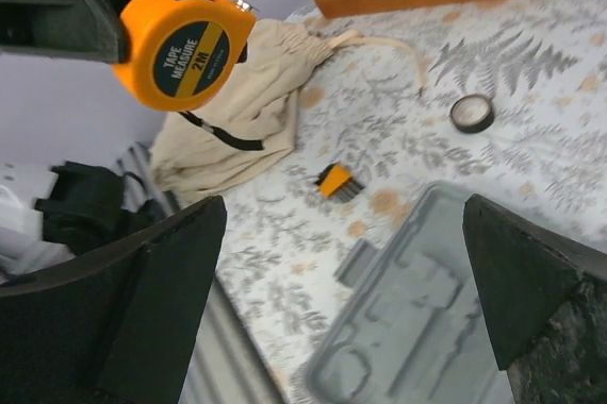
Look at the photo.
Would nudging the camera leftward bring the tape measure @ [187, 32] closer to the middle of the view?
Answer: yes
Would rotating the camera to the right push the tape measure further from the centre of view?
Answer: yes
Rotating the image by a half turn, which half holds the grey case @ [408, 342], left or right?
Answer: left
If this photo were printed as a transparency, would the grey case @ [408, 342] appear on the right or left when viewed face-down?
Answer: left
